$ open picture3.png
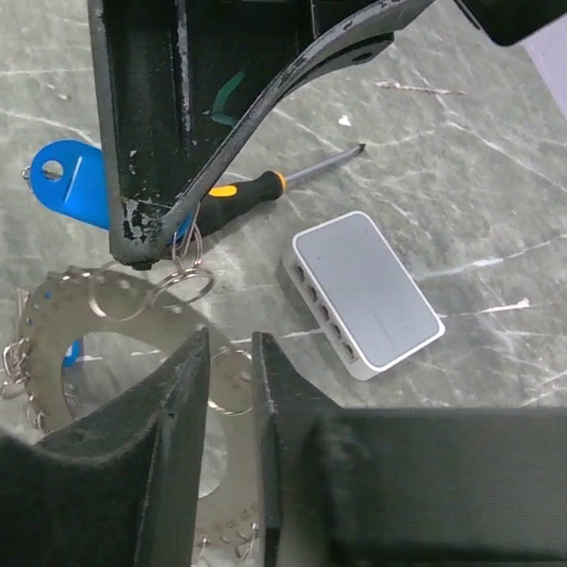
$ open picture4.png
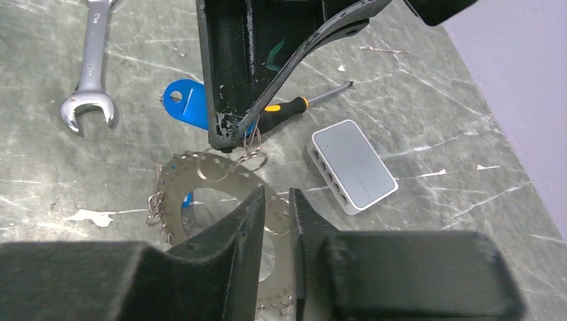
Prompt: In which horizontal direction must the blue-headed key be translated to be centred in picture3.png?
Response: Right

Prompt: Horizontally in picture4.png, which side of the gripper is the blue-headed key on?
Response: Left

